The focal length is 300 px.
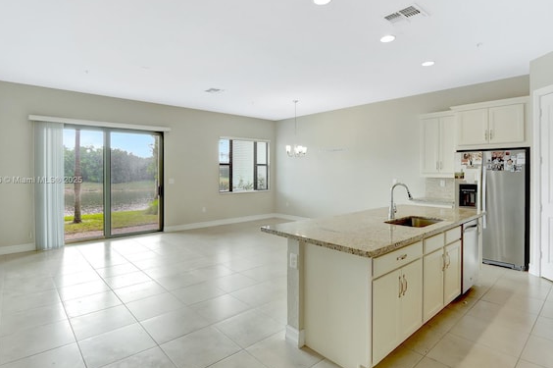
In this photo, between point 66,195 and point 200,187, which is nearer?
point 66,195

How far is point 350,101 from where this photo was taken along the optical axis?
21.0 feet

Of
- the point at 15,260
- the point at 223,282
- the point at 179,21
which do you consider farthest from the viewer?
the point at 15,260

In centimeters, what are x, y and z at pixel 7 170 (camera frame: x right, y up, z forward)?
(-439, 23, 488)

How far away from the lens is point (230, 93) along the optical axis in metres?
5.66

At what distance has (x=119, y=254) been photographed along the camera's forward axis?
16.3ft

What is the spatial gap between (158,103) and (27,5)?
388 centimetres

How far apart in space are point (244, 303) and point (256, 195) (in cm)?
540

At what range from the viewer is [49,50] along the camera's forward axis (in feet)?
11.8

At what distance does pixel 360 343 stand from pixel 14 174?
5.82 meters

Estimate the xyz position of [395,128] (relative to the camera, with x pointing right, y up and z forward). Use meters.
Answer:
(2.39, 1.13, 6.16)

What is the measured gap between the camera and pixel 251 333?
2.62 meters

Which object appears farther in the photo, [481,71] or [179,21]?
[481,71]

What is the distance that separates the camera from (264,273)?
4121 mm

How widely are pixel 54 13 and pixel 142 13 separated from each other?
82 centimetres

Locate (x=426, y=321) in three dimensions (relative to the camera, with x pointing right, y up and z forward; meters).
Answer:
(1.24, -1.14, 2.58)

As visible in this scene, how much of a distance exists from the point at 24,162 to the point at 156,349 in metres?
4.56

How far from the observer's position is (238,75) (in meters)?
4.56

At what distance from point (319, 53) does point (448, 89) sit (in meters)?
3.03

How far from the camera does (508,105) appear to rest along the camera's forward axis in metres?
4.43

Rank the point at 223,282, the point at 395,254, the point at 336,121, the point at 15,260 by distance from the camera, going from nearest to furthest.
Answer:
the point at 395,254, the point at 223,282, the point at 15,260, the point at 336,121

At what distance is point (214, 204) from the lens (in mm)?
7587
